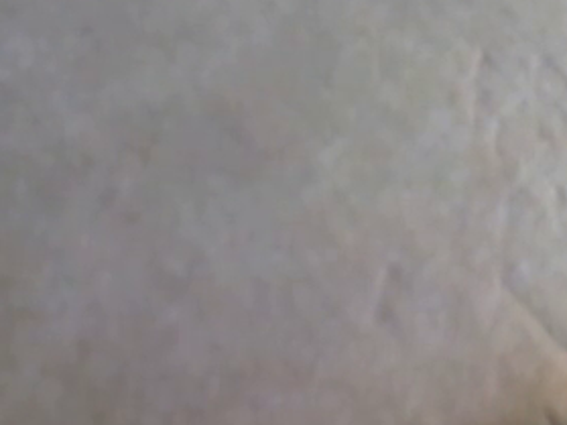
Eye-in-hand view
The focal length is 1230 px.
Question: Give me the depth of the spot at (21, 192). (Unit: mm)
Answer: 114

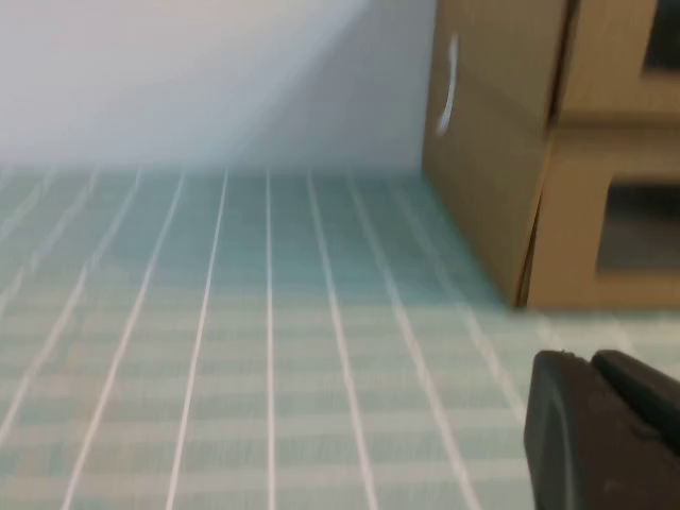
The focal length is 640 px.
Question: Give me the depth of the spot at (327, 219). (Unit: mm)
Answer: 604

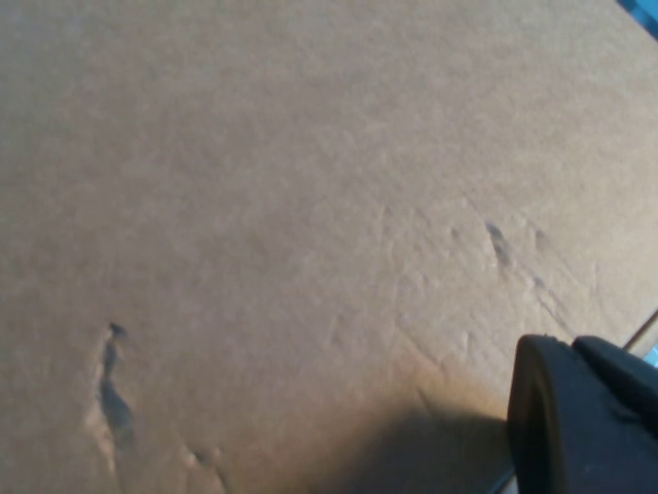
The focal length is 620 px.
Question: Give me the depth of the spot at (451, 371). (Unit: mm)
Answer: 130

